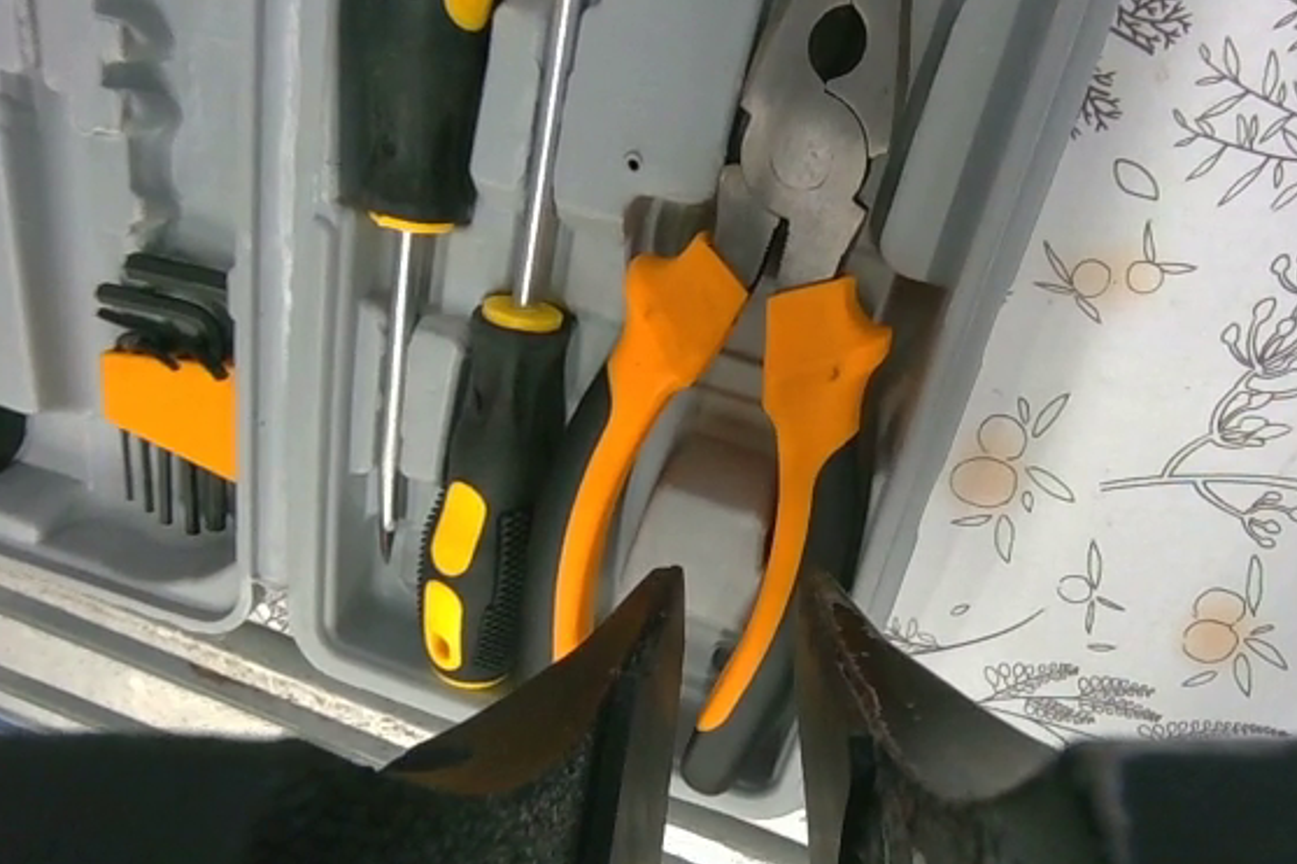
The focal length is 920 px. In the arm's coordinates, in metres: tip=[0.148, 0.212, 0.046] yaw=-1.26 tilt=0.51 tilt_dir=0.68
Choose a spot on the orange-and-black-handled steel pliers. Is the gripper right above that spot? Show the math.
Orange-and-black-handled steel pliers: pixel (792, 210)
Where the gripper would land: (763, 528)
Offset right in the image ≈ 0.005 m
Offset up in the image ≈ 0.057 m
Image right, in the arm's axes = (cos(yaw), sin(yaw)) = (cos(-1.26), sin(-1.26)) = (0.306, -0.952)
Image up, in the arm's axes = (-sin(yaw), cos(yaw)) = (0.952, 0.306)
Move = offset right × image right + offset up × image up = 0.005 × (0.306, -0.952) + 0.057 × (0.952, 0.306) = (0.056, 0.013) m
Goal = tip + move = (0.148, 0.212) + (0.056, 0.013) = (0.204, 0.225) m
Distance to move = √(0.056² + 0.013²) = 0.057 m
Lined up (within 0.02 m)? 0.057 ≥ 0.02, so no
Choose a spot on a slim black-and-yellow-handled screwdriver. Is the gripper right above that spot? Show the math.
Slim black-and-yellow-handled screwdriver: pixel (490, 478)
Where the gripper would land: (763, 528)
Offset right in the image ≈ -0.051 m
Offset up in the image ≈ 0.009 m
Image right, in the arm's axes = (cos(yaw), sin(yaw)) = (cos(-1.26), sin(-1.26)) = (0.306, -0.952)
Image up, in the arm's axes = (-sin(yaw), cos(yaw)) = (0.952, 0.306)
Move = offset right × image right + offset up × image up = -0.051 × (0.306, -0.952) + 0.009 × (0.952, 0.306) = (-0.007, 0.051) m
Goal = tip + move = (0.148, 0.212) + (-0.007, 0.051) = (0.141, 0.263) m
Distance to move = √((-0.007)² + 0.051²) = 0.051 m
Lined up (within 0.02 m)? 0.051 ≥ 0.02, so no
